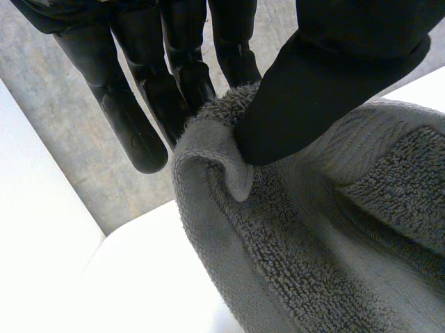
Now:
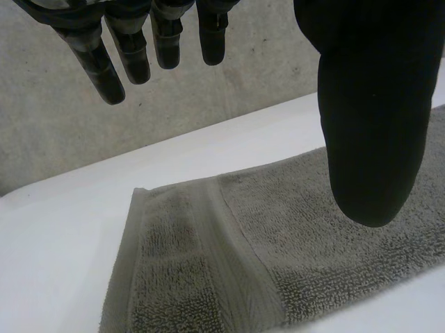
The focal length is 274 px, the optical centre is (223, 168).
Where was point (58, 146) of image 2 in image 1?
[149, 182]
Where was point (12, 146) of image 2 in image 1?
[110, 188]
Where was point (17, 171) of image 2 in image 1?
[117, 211]
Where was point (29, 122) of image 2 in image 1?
[122, 163]
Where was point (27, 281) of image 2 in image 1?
out of view
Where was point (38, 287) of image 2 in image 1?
out of view
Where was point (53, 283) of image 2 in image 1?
out of view
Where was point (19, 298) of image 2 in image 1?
out of view
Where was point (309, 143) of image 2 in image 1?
out of view
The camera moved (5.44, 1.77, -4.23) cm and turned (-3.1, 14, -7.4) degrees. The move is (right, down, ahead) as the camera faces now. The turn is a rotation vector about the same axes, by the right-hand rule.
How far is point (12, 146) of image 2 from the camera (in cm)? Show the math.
Match in image 1: (110, 188)
Lens distortion: small
Without the rotation = (110, 188) rotated by (3.1, -14, 7.4) degrees = (20, 153)
Parallax in x = 20 - 12 = 8 px, too small to triangulate
Depth ~ 59.0 cm
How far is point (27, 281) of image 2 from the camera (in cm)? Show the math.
Match in image 1: out of view, so can't triangulate
Depth ~ 27.5 cm
